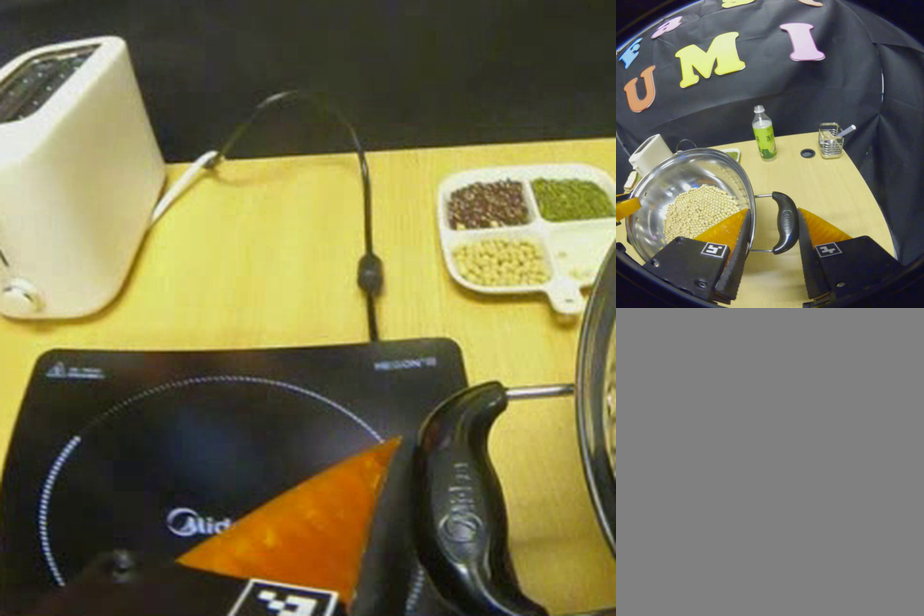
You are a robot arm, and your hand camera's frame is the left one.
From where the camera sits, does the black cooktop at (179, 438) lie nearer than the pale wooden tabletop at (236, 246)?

Yes

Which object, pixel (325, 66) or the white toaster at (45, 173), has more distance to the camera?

Pixel (325, 66)

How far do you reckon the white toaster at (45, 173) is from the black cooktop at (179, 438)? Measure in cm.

About 20.8 centimetres

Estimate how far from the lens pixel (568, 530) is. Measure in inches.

About 10.6 inches

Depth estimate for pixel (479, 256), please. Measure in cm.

About 41.8 centimetres

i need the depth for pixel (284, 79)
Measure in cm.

About 62.8 centimetres

